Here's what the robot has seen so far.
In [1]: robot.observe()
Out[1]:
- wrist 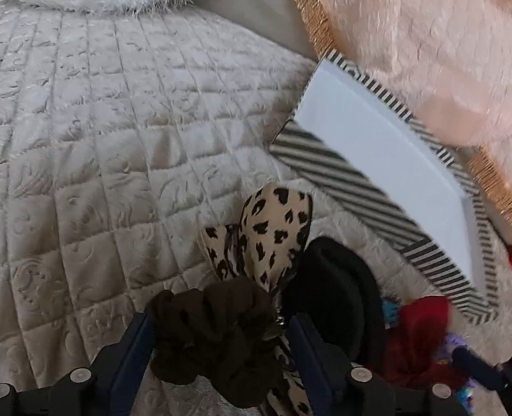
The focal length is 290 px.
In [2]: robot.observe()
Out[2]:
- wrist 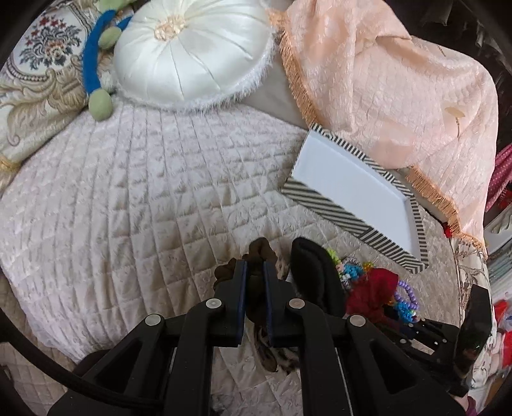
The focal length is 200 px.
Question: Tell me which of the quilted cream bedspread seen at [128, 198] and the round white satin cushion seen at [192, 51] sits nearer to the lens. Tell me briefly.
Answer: That's the quilted cream bedspread.

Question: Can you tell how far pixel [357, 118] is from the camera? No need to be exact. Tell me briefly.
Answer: It's roughly 396 mm from the lens.

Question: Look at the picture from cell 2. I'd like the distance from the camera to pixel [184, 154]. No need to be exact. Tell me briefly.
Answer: I'd say 283 mm.

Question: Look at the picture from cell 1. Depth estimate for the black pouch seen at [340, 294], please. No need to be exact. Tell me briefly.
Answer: The black pouch seen at [340, 294] sits about 125 mm away.

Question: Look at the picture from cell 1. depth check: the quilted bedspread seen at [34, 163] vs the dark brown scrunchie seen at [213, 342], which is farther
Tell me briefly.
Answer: The quilted bedspread is the farther one.

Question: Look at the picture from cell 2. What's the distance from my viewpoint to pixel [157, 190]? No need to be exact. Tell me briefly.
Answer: Around 233 mm.

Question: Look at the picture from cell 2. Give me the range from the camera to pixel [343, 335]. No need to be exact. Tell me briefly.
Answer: About 63 mm from the camera.

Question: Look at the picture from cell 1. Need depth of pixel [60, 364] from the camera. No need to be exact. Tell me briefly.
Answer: Approximately 95 mm.

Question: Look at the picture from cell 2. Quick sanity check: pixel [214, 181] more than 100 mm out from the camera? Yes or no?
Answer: yes

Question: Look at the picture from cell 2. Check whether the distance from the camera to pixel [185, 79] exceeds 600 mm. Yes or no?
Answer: no

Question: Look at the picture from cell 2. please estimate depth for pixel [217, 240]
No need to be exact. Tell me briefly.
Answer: It's 222 mm away.

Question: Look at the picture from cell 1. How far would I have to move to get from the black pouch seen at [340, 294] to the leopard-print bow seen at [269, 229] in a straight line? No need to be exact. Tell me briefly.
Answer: Around 45 mm.

